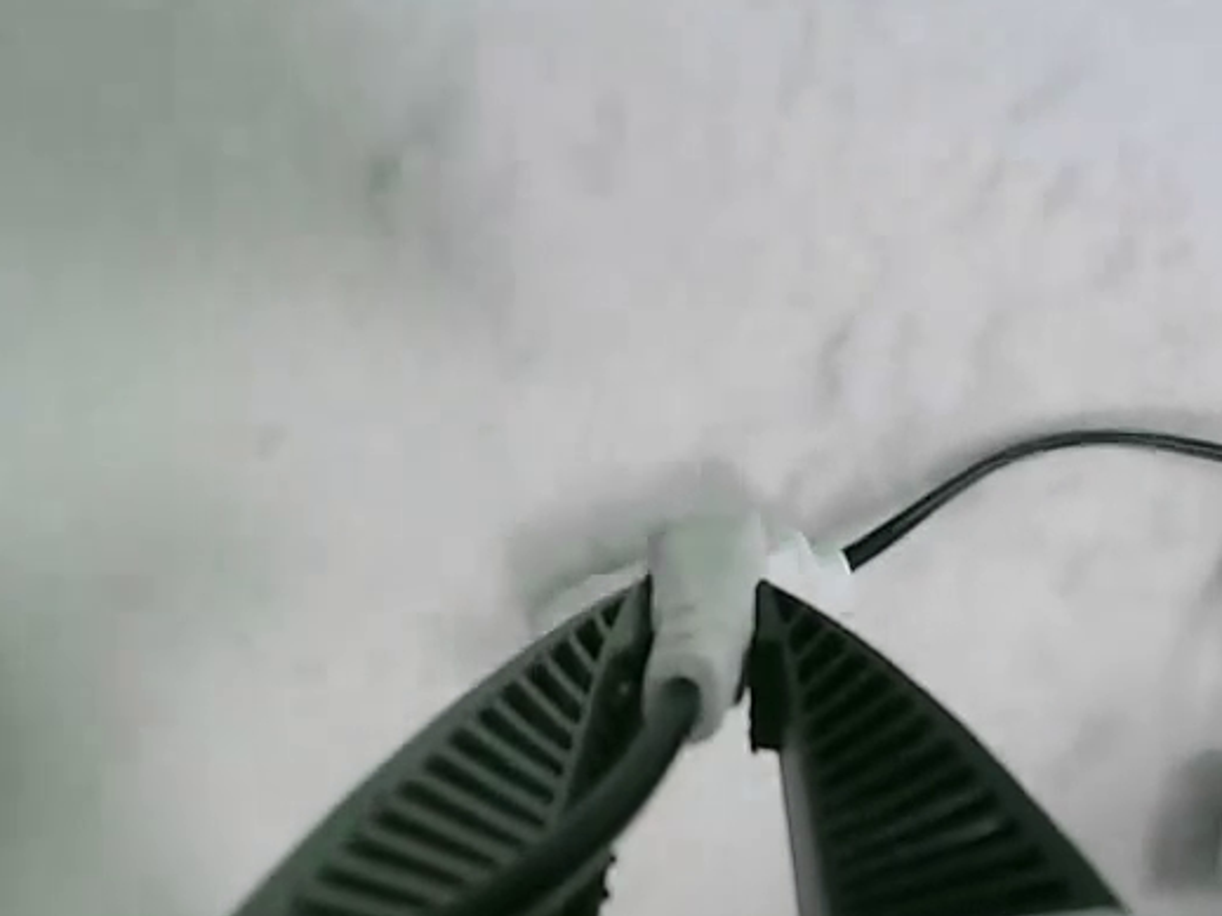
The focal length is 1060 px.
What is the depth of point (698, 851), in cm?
20.6
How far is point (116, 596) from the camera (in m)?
0.176
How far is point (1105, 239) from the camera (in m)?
0.226
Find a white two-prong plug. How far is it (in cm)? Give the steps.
Location: (702, 578)
Edge pixels: (653, 625), (752, 628)
Span in the image = √((752 - 653)² + (628 - 625)²) = 99 px
Actual span ≈ 1.2 cm
Distance = focal length × actual span / span in the image = 1060 × 1.2 / 99 = 12.8 cm
